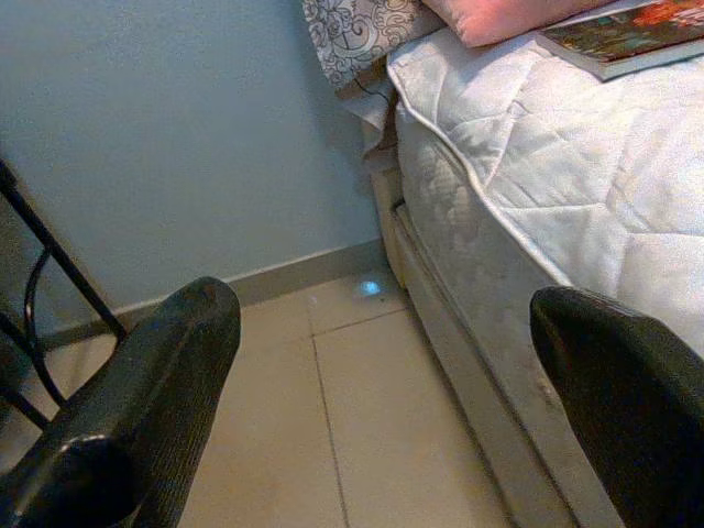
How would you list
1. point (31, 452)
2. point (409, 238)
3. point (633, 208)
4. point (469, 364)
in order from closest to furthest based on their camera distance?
point (31, 452) < point (633, 208) < point (469, 364) < point (409, 238)

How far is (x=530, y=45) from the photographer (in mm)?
517

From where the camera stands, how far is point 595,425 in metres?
0.081

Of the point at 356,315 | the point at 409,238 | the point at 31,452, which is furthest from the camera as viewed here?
the point at 356,315

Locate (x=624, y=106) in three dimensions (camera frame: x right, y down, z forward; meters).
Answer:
(0.225, -0.128, 0.364)

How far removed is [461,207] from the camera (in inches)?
20.79

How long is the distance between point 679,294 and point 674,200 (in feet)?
0.232

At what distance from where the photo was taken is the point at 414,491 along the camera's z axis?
2.440 feet

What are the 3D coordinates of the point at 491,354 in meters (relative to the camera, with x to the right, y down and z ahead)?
(0.171, 0.111, 0.543)

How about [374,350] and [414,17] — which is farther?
[374,350]

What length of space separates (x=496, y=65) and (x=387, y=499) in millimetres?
668

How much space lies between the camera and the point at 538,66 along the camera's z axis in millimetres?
478

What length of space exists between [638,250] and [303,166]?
0.794 meters

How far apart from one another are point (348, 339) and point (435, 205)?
1.525ft

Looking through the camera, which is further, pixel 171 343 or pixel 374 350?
pixel 374 350

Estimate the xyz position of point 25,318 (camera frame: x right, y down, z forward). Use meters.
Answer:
(-0.573, 0.097, 0.799)

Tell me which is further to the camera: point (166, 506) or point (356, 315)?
point (356, 315)

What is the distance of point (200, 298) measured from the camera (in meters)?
0.087

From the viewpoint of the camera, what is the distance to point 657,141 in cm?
32.2

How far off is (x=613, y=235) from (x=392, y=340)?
0.698m

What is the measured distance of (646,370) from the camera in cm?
6.7

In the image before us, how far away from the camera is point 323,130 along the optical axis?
95.4 cm

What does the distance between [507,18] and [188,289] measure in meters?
0.545
